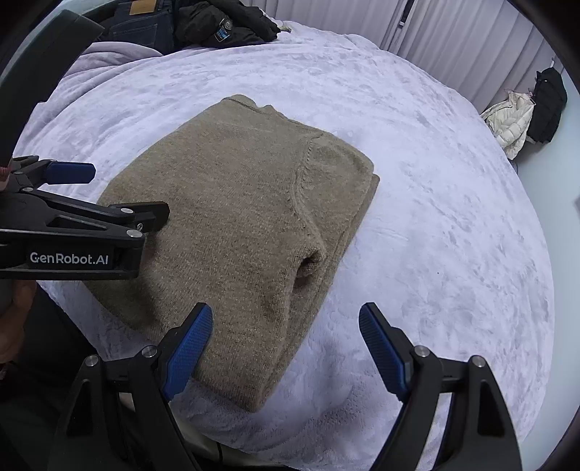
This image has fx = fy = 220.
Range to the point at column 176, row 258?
I'd estimate 0.129 m.
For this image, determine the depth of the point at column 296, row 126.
Close to 0.254 m.
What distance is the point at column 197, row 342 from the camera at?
Close to 0.089 m.
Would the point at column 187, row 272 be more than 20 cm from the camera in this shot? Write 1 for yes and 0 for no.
0
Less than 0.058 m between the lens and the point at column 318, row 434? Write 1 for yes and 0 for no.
0
